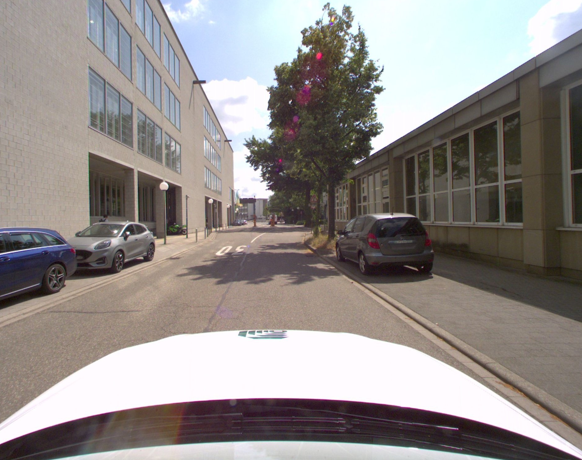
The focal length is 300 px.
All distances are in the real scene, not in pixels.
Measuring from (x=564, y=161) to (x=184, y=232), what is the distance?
26.7 metres

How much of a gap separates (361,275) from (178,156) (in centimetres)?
2554

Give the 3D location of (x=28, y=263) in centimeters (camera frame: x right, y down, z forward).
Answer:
(-509, 66, 529)

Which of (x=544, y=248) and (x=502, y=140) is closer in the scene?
(x=544, y=248)

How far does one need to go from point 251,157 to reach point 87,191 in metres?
34.3

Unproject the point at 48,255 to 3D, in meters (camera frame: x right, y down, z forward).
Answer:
(-5.18, 0.55, 5.88)

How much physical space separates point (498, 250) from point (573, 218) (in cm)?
212

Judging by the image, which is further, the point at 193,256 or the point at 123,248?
the point at 193,256

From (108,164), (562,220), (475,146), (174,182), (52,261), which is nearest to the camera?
(52,261)

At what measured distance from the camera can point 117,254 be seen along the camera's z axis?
336 inches

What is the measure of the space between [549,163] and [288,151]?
1039cm

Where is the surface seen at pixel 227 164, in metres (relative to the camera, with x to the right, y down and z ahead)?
(-14.41, -14.40, 65.36)

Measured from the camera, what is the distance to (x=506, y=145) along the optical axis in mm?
9538

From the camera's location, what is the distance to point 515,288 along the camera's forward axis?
21.2 ft

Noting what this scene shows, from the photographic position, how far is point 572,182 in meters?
7.31

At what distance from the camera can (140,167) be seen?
1876cm

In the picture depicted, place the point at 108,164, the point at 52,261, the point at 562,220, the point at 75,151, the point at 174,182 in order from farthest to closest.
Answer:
the point at 174,182
the point at 108,164
the point at 75,151
the point at 562,220
the point at 52,261

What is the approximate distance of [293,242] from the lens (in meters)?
19.3

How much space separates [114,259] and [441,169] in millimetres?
12007

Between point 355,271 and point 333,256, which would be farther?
point 333,256

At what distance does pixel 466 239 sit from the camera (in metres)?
10.6

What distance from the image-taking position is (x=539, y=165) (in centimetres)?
742

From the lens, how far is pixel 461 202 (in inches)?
471
